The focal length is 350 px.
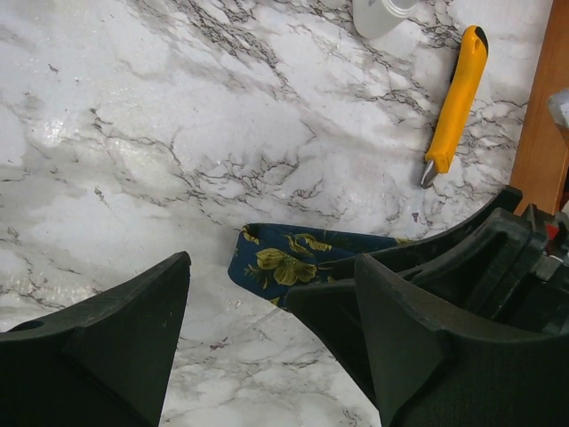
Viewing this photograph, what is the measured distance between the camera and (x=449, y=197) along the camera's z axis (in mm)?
323

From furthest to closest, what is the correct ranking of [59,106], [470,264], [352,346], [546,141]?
[546,141] > [59,106] > [352,346] > [470,264]

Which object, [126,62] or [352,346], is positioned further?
[126,62]

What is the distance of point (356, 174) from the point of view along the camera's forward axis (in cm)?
29.1

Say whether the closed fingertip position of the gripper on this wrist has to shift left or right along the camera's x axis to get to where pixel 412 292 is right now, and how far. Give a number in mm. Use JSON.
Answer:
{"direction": "right", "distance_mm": 43}

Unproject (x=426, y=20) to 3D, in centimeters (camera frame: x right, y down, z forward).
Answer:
(12.4, -17.6, 30.7)

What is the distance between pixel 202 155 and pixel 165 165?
2.6cm

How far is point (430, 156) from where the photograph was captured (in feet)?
0.98

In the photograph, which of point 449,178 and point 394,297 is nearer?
point 394,297

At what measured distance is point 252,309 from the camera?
26.7 centimetres

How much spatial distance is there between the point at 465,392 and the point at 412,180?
27.0cm

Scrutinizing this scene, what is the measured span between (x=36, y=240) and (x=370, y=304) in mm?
213

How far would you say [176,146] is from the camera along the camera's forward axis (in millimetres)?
245

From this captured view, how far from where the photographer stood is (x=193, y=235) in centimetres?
25.1

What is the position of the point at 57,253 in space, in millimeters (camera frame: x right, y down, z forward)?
(-149, 23, 224)

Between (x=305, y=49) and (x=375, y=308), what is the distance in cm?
22.6

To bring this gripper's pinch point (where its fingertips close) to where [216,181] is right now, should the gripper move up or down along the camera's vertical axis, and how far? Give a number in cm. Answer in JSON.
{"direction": "up", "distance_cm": 4.5}

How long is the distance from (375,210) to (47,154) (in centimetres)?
24.4

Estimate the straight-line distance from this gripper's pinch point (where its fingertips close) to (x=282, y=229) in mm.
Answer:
114

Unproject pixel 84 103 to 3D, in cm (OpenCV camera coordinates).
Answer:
(-13.2, -7.4, 22.5)

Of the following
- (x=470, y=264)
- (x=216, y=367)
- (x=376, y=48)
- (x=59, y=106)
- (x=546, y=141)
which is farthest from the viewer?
(x=546, y=141)

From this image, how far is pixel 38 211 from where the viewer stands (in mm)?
220

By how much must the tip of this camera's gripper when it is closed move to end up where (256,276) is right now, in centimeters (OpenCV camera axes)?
(-1.5, 2.2, 9.6)

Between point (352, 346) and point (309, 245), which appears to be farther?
point (309, 245)

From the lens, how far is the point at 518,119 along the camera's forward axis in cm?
34.7

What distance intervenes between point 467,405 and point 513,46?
39.5cm

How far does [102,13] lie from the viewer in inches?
8.90
